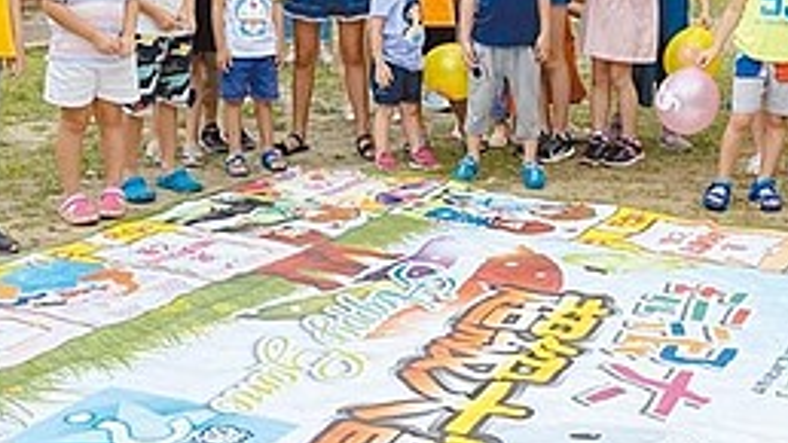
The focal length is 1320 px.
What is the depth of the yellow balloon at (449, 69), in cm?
629.7
